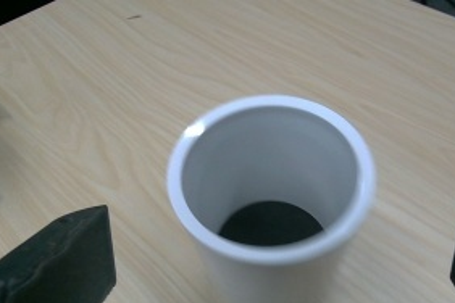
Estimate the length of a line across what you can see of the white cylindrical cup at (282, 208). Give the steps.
True size ~ 8.3 cm
Opposite edges: (173, 150), (346, 243)
Size in the image = sqrt((346 - 173)**2 + (243 - 150)**2) = 196 px
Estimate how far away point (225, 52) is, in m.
0.35
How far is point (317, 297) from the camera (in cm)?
19.2
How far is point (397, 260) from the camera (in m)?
0.22
